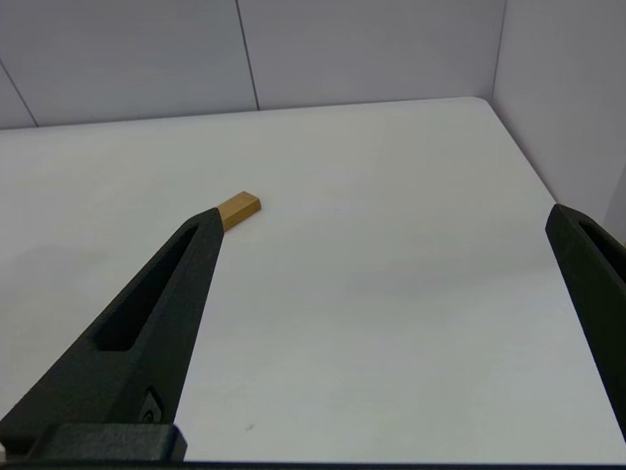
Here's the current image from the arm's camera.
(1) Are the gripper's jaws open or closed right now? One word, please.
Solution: Open
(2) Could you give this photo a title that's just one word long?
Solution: Tabletop
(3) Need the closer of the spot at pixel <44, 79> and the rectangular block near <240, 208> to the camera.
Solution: the rectangular block near <240, 208>
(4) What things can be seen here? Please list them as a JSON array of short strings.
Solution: ["brown block", "white tabletop", "grey panels", "black gripper fingers"]
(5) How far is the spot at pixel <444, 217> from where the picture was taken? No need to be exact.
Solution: 44 cm
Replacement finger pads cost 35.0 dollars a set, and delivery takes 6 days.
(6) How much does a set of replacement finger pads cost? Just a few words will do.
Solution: 35.0 dollars a set
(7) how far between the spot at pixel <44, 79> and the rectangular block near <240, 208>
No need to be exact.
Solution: 44 cm
